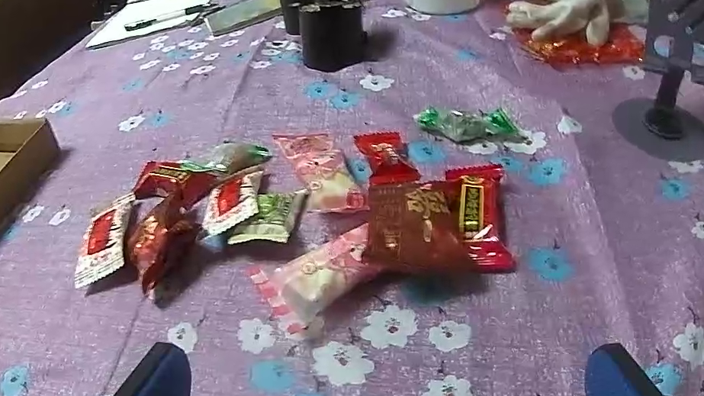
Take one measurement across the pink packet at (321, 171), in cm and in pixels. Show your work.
Actual size ≈ 2.9 cm
Edge pixels: (301, 181), (344, 160)
Apparent size = √((344 − 301)² + (181 − 160)²) = 48 px
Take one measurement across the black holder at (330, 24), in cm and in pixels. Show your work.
Actual size ≈ 5.5 cm
Edge pixels: (300, 37), (363, 30)
Apparent size = √((363 − 300)² + (37 − 30)²) = 63 px
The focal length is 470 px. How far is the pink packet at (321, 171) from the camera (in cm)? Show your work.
Depth = focal length × actual size / apparent size = 470 × 2.9 / 48 = 28.4 cm
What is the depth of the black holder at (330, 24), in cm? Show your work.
Depth = focal length × actual size / apparent size = 470 × 5.5 / 63 = 41.0 cm
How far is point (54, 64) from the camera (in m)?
0.546
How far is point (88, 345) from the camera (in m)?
0.210
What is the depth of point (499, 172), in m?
0.262
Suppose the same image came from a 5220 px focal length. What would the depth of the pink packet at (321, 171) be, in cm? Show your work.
Depth = focal length × actual size / apparent size = 5220 × 2.9 / 48 = 315.4 cm
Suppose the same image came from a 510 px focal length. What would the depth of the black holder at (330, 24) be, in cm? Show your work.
Depth = focal length × actual size / apparent size = 510 × 5.5 / 63 = 44.5 cm
